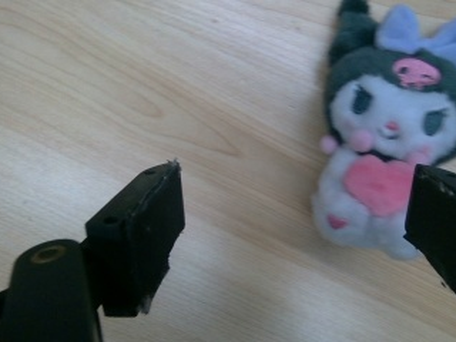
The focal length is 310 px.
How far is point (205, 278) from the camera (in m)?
0.172
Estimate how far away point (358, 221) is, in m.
0.129
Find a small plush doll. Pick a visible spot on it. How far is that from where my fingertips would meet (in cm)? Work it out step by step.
Where the fingertips would meet: at (293, 188), depth: about 11.2 cm
Small plush doll: at (411, 83), depth: about 13.3 cm
Forward = object depth - fingertip depth = 13.3 - 11.2 = 2.1 cm
Right of the fingertips: about 5.3 cm
Down from the fingertips: about -4.4 cm
Distance = sqrt(forward^2 + right^2 + down^2) = sqrt(2.1^2 + 5.3^2 + (-4.4)^2) = 7.2 cm
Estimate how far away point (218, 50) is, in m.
0.175
